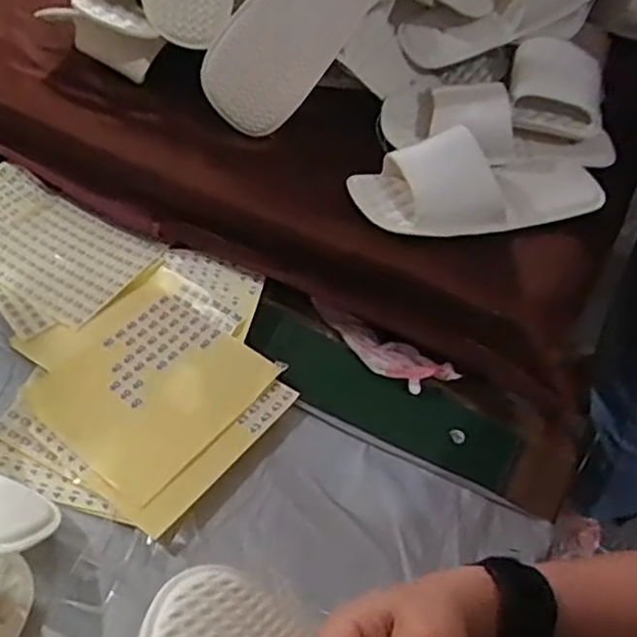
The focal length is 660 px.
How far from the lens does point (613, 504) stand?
3.539 feet

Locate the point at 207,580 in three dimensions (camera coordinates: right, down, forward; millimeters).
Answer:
(-52, 124, 308)

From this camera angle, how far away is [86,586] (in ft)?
1.54

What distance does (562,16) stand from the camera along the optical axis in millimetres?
693

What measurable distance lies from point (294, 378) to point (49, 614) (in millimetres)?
264

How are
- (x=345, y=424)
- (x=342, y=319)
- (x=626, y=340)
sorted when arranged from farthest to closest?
1. (x=626, y=340)
2. (x=342, y=319)
3. (x=345, y=424)

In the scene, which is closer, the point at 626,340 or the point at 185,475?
the point at 185,475

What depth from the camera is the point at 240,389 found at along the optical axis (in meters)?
0.57

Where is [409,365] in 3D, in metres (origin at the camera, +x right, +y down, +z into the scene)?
(0.083, 0.043, 0.595)

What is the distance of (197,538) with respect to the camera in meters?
0.49

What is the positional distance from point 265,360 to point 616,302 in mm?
486

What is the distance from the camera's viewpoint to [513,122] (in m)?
0.66

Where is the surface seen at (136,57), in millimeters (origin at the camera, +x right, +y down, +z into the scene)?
(-194, -277, 695)

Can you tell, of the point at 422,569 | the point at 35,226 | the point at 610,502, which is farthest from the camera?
the point at 610,502

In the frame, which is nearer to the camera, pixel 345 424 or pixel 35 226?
pixel 345 424

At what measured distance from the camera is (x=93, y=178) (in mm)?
697

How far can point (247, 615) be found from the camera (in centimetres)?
31.1

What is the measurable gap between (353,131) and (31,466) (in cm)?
46.0

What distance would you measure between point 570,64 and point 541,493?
43.0 centimetres

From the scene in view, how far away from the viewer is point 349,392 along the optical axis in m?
0.59

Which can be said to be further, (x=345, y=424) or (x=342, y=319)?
(x=342, y=319)

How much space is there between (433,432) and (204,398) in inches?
7.89

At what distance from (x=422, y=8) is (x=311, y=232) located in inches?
11.14
